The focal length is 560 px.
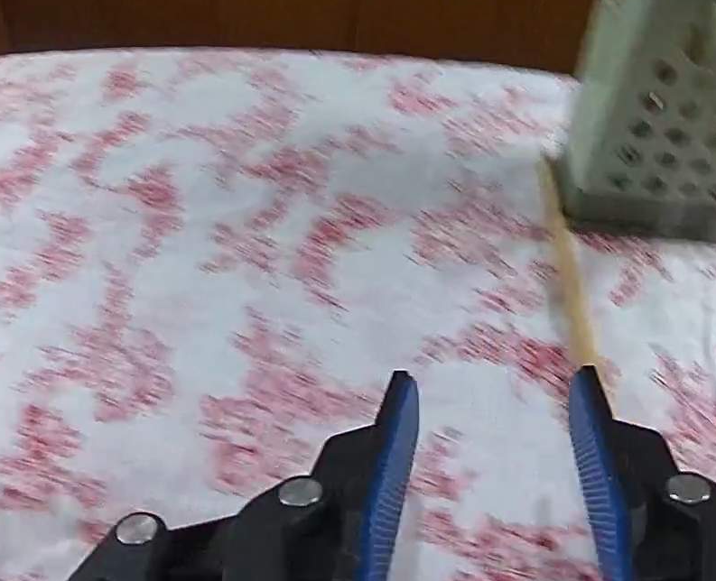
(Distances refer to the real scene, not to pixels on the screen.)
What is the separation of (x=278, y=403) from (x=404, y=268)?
0.08 metres

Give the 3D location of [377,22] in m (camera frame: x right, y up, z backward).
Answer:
(0.025, 0.668, -1.287)

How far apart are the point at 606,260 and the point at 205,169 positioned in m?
0.20

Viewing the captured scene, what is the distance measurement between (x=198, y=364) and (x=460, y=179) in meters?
0.15

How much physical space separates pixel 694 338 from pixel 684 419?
0.04 m

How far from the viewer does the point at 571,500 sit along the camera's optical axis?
6.27 inches

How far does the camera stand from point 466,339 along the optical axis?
0.665 ft

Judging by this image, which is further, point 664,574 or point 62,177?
point 62,177

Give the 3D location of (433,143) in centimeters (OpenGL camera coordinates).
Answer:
(3.8, 7.6, -28.2)

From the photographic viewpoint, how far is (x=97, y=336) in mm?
202

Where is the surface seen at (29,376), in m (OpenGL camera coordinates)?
(-0.130, -0.035, -0.188)

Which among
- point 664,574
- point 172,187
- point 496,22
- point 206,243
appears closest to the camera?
point 664,574

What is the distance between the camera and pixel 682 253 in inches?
9.13

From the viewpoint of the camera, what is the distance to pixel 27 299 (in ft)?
0.70

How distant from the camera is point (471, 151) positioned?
0.28 meters

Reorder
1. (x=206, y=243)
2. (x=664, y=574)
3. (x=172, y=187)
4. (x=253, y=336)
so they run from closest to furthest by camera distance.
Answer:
(x=664, y=574) < (x=253, y=336) < (x=206, y=243) < (x=172, y=187)

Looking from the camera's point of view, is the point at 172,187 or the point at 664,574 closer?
the point at 664,574

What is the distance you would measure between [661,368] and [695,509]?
141mm

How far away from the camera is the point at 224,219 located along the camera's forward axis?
0.802 feet

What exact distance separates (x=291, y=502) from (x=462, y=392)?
0.12 metres

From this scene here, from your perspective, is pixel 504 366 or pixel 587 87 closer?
pixel 504 366

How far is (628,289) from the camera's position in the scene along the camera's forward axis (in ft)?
0.71

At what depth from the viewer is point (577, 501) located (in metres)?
0.16
